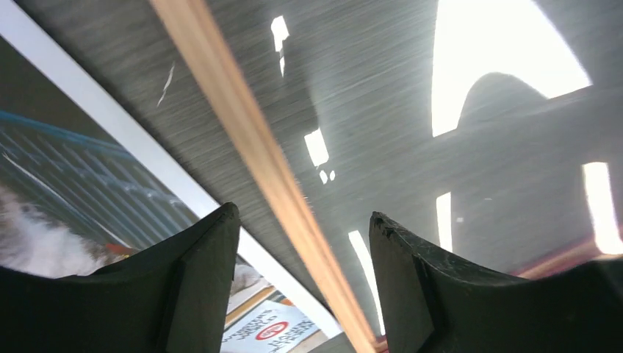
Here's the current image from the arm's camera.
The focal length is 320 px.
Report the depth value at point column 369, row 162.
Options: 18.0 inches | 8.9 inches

8.9 inches

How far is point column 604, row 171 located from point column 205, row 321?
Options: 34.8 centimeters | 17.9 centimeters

34.8 centimeters

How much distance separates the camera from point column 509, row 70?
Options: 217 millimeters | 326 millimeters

217 millimeters

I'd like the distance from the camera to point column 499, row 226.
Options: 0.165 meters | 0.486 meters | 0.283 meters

0.283 meters

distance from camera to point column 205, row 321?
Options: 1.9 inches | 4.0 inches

4.0 inches

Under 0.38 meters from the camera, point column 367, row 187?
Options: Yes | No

Yes

